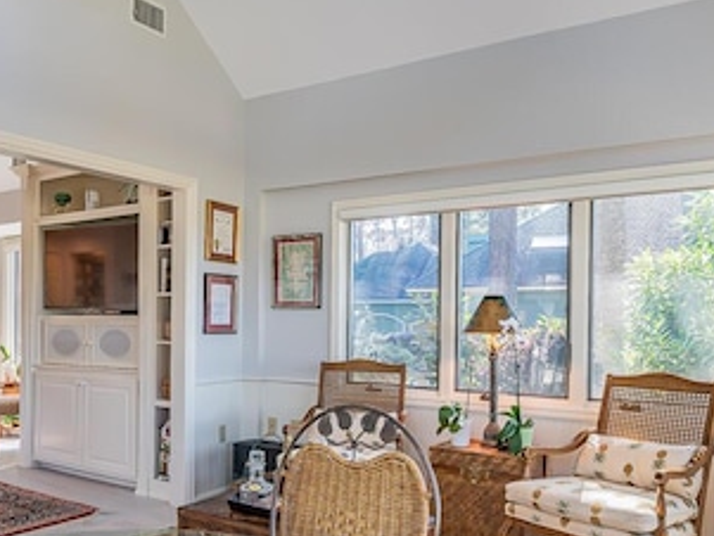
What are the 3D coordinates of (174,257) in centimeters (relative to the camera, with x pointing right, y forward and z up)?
(-133, 469, 8)

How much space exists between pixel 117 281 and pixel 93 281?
250mm

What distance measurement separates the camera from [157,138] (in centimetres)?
443

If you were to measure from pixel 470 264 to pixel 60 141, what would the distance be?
2.67 metres

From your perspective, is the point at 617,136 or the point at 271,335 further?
the point at 271,335

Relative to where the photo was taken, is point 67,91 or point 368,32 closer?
point 67,91

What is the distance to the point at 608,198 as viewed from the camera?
419 centimetres

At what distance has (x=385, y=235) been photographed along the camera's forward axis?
490 cm

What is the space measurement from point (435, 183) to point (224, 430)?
91.1 inches

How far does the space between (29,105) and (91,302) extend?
2.00 metres

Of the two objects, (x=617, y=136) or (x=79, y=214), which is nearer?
(x=617, y=136)

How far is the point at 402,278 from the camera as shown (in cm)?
481

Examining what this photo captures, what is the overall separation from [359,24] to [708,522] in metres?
3.47

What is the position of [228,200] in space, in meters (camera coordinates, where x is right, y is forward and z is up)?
(-1.00, 5.08, 0.51)

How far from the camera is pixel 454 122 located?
4.51m

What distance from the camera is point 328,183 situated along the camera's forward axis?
16.3ft

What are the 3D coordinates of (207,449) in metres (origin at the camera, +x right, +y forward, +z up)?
(-1.10, 4.69, -1.32)

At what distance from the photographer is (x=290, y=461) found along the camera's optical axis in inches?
83.2

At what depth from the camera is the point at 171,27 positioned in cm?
466

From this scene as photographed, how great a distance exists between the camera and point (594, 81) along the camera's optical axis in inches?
163

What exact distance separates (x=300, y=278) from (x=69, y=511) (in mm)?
2322
